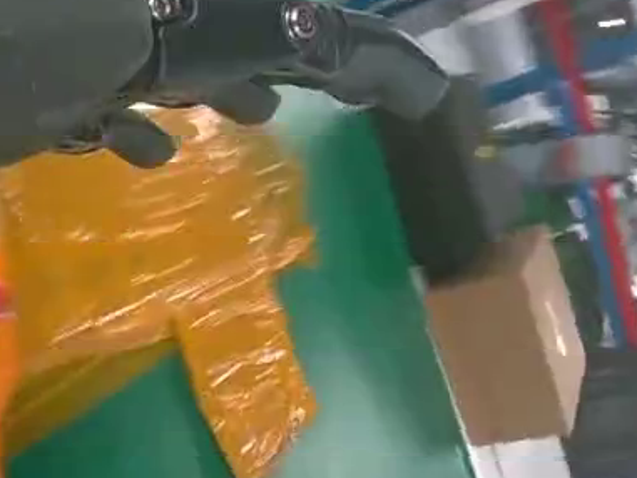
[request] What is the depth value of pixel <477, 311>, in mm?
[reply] Approximately 842 millimeters.
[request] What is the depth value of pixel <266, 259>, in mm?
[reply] Approximately 555 millimeters.
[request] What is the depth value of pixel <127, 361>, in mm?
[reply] Approximately 393 millimeters.
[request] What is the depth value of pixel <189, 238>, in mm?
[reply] Approximately 473 millimeters.
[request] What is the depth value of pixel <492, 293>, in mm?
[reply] Approximately 832 millimeters.
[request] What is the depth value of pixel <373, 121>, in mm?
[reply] Approximately 859 millimeters.
